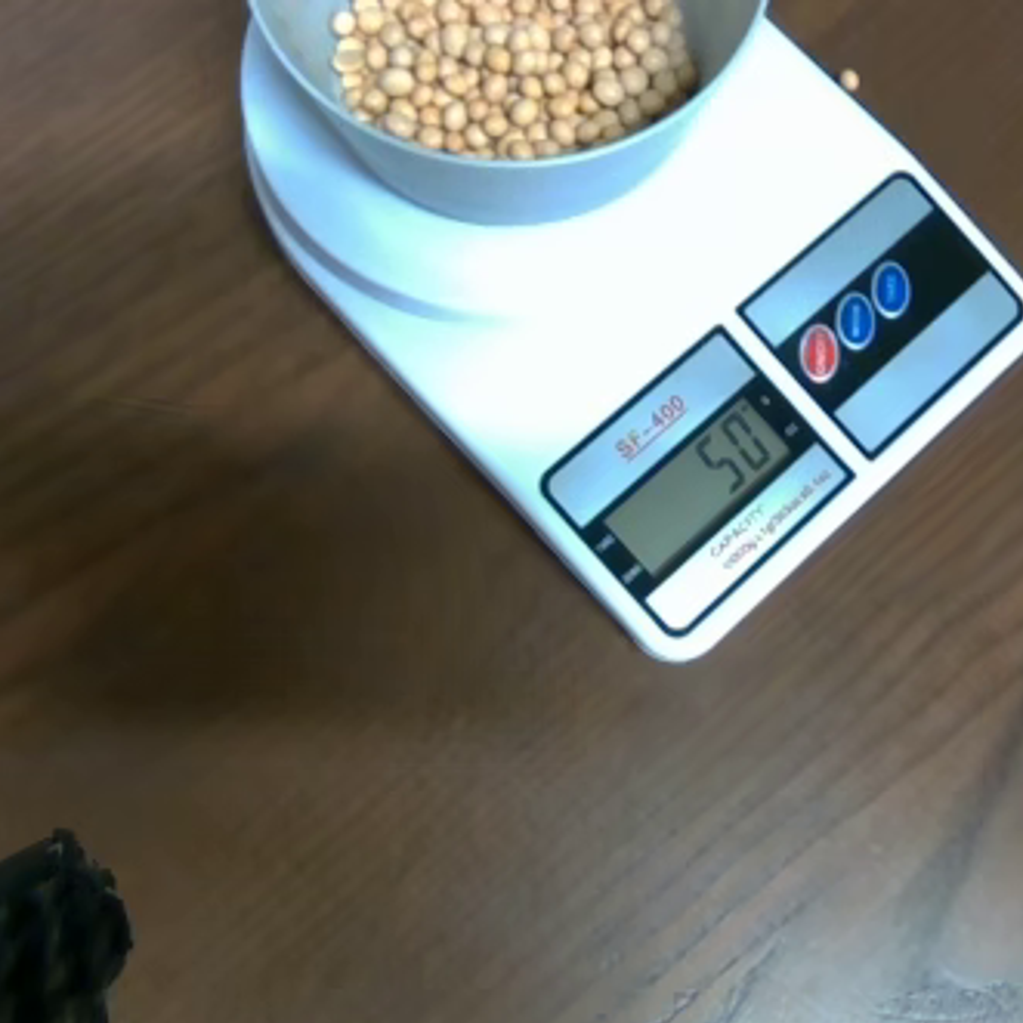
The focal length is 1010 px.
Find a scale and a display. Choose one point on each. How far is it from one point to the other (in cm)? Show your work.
Scale: pixel (687, 356), depth ≈ 26.9 cm
Display: pixel (734, 452), depth ≈ 26.8 cm
Gap in the image plane ≈ 2.9 cm
Depth gap = 26.9 - 26.8 = 0.1 cm
Straight-line distance = √(gap in the image plane² + depth gap²) = √(2.9² + 0.1²) = 2.9 cm
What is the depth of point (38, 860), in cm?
8.8
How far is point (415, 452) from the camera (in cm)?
28.3
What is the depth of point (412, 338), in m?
0.27
